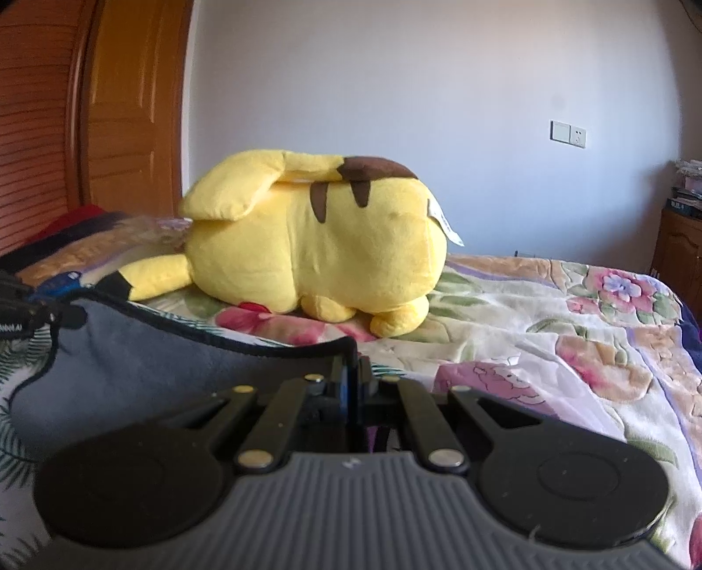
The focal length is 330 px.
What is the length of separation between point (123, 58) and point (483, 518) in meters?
1.777

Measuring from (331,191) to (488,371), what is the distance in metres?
0.294

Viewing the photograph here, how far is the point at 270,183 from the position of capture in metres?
0.403

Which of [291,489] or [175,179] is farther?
[175,179]

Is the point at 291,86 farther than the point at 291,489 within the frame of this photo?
Yes

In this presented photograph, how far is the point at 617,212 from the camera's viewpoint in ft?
3.414

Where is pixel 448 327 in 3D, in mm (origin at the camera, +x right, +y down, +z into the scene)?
(124, 51, 411)

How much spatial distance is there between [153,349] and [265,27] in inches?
66.36

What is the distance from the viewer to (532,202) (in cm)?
116.8

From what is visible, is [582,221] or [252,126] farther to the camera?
[252,126]

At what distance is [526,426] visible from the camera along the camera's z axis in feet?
0.213

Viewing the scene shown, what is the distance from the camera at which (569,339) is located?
1.239 feet

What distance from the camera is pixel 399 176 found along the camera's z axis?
0.402 m

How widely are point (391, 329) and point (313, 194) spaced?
202mm

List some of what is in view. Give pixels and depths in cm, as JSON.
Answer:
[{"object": "bed", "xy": [571, 315], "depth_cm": 44.2}]

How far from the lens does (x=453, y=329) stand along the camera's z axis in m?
0.408

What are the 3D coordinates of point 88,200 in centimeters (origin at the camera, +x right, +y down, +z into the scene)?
(-70.4, -23.4, 62.6)

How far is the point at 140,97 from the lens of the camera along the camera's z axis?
111.8 centimetres
